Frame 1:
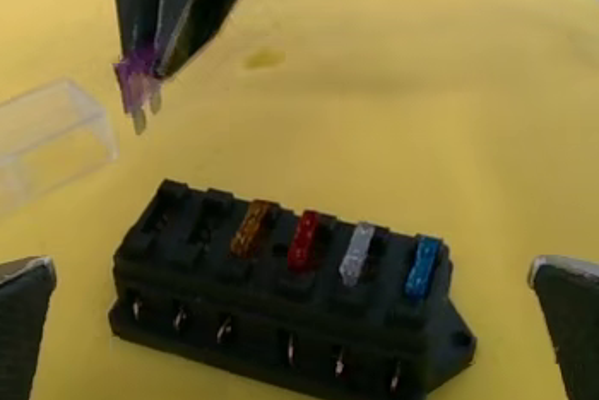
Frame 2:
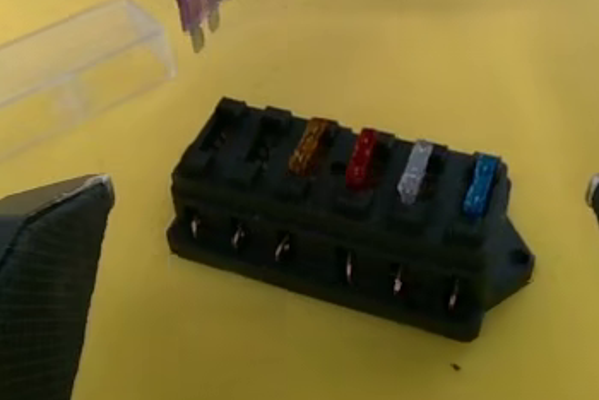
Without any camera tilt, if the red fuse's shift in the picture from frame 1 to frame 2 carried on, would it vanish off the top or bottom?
top
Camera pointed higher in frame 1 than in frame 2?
yes
